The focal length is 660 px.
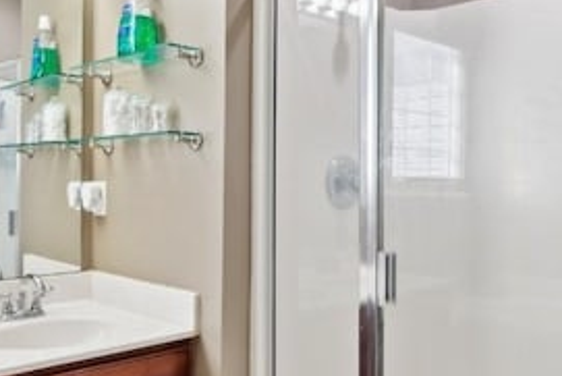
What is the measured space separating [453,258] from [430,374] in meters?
0.33

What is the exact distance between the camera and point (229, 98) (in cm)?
198

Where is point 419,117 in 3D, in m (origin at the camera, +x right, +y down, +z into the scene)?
(0.36, -0.20, 1.93)

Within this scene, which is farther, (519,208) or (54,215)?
(54,215)

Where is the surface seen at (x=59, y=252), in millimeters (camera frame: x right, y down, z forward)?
(-805, 236, 2291)

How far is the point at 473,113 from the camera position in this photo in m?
1.96

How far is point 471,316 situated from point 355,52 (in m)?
0.80

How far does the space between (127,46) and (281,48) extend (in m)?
0.49

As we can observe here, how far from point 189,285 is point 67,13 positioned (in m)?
1.10

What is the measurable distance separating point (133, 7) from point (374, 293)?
115 centimetres

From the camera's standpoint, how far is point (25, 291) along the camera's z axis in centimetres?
208

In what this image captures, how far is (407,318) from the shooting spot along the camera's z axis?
1.96m

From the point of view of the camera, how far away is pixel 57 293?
223cm

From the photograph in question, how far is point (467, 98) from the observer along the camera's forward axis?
1971mm

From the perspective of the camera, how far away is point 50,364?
1586mm

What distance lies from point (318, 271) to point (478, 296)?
1.40 feet

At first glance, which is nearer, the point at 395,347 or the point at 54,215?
the point at 395,347

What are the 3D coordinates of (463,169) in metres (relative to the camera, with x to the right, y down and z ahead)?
(0.48, -0.05, 1.98)

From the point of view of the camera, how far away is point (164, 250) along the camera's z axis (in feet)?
6.94

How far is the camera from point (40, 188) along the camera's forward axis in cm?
225

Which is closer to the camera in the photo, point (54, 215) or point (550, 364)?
point (550, 364)
